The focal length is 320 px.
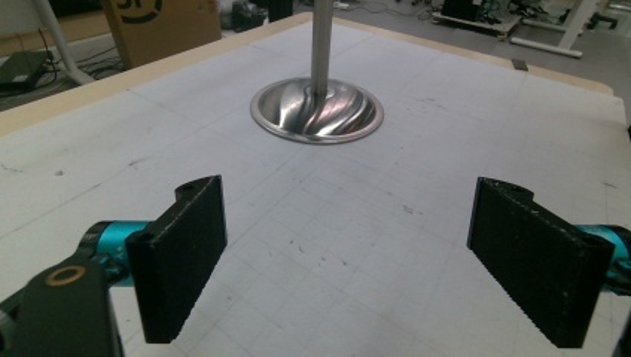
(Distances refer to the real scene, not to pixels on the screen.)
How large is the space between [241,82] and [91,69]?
6.154 feet

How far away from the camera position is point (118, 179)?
0.265 m

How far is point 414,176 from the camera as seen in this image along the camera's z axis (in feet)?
0.946

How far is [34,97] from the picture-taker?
158.0 cm

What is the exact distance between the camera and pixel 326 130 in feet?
1.068

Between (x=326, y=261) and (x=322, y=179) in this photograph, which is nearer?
(x=326, y=261)

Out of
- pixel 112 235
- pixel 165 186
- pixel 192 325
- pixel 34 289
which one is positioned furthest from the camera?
pixel 165 186

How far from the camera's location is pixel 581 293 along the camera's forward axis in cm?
6.4

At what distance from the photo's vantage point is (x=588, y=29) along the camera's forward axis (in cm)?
303.1

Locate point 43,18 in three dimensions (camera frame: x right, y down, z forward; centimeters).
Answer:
(-123.1, -72.6, 145.4)

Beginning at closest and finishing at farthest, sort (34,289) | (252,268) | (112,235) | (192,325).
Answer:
(34,289) < (112,235) < (192,325) < (252,268)

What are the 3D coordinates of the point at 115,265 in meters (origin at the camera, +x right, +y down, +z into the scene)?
(-0.047, 0.020, 0.075)

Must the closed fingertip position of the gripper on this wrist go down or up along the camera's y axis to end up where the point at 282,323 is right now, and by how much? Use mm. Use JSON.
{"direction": "down", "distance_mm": 75}

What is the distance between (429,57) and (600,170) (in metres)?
0.289

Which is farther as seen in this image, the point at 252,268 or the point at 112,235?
the point at 252,268

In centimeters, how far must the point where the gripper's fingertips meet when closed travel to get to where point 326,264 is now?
11.3

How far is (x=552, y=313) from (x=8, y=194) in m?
0.338

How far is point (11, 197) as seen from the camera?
244 mm

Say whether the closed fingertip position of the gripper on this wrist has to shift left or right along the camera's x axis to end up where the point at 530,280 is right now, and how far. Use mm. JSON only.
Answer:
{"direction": "right", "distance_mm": 41}

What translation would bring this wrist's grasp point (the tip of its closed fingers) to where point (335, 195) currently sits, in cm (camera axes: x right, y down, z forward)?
(0.7, 0.6, 15.1)

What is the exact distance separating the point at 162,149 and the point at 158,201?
0.225 feet

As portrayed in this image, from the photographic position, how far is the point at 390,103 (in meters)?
0.388

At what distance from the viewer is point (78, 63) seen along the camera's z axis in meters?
1.844

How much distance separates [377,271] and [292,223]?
0.070 meters

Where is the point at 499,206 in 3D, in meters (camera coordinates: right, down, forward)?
(0.050, 0.007, 0.087)

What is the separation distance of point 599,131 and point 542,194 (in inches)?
6.54

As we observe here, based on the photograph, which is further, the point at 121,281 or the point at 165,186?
the point at 165,186
